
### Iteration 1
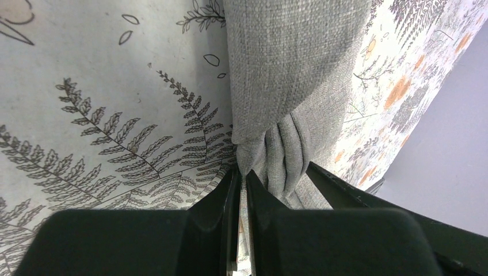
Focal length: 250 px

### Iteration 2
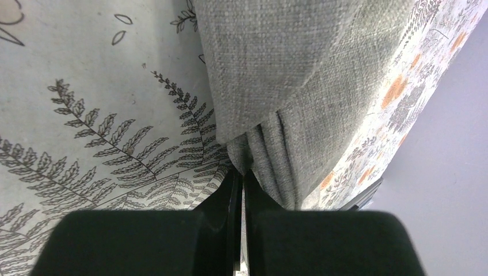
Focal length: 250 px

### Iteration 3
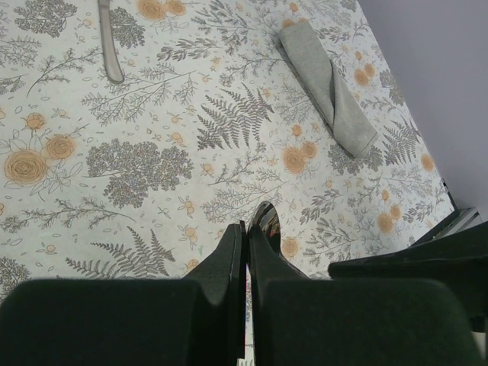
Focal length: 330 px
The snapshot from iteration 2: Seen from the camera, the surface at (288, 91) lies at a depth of 9.6 centimeters.
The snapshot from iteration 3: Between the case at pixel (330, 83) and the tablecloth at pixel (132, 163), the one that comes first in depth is the tablecloth.
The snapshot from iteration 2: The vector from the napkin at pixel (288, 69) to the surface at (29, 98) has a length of 7.9 centimeters.
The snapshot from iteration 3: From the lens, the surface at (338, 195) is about 56.3 centimeters away.
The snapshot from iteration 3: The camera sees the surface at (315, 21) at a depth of 65.5 centimeters.
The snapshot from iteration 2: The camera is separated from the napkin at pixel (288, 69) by 9.1 centimeters.
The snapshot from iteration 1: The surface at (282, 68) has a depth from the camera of 10.1 centimeters.
